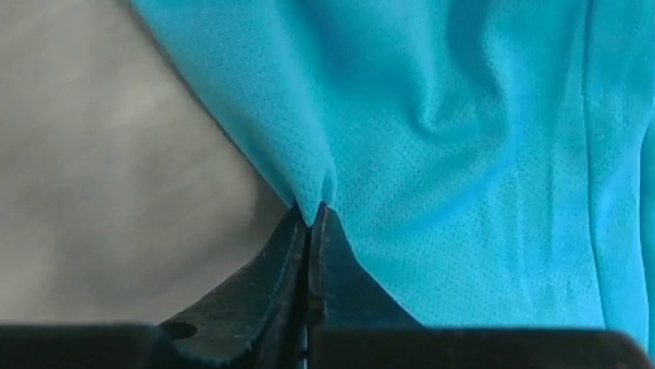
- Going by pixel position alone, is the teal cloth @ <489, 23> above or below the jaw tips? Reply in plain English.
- The teal cloth @ <489, 23> appears above the jaw tips in the photo.
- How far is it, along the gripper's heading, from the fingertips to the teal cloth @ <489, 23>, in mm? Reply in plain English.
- Projected onto the approach axis, the distance from the fingertips to the teal cloth @ <489, 23> comes to 41 mm.
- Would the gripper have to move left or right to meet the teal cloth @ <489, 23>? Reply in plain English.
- To bring the tool in line with the teal cloth @ <489, 23>, nudge it right.
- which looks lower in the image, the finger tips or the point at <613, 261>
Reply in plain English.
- The point at <613, 261> is lower in the image.
